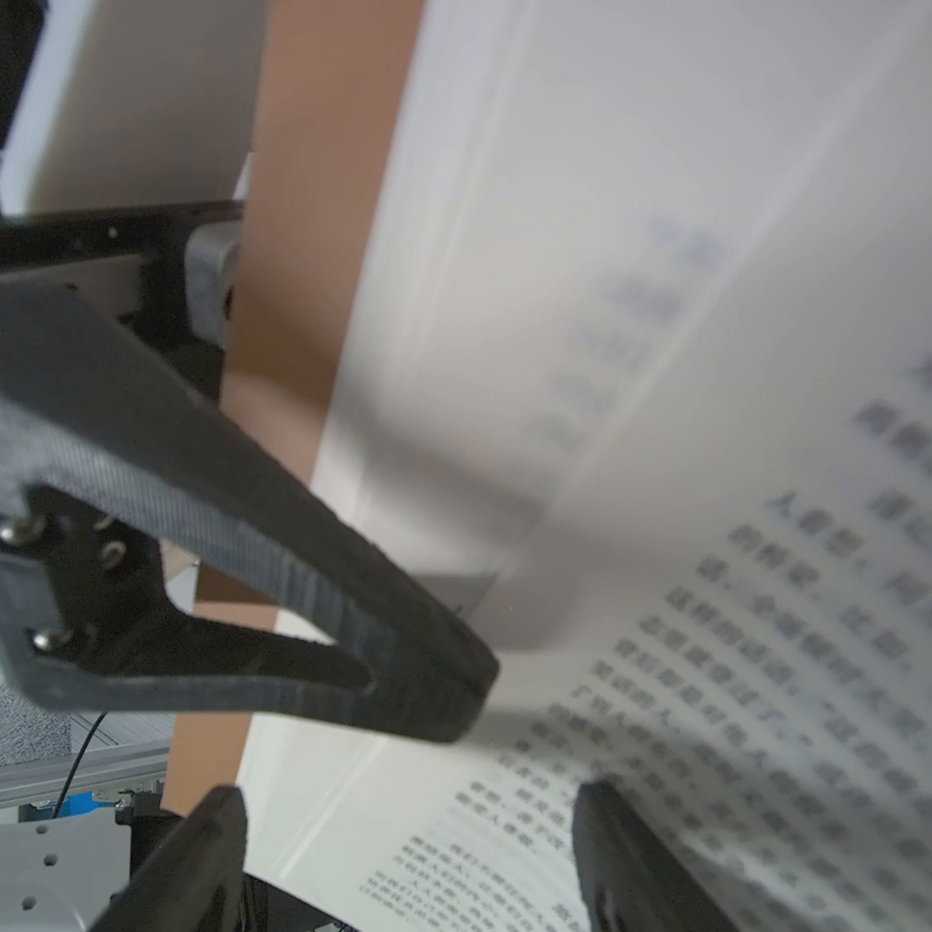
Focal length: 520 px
Question: What's the left-right separation from the fingertips to the printed page seen at (x=816, y=613), in millimeters? No need to be exact. Positive means right.
Answer: 49

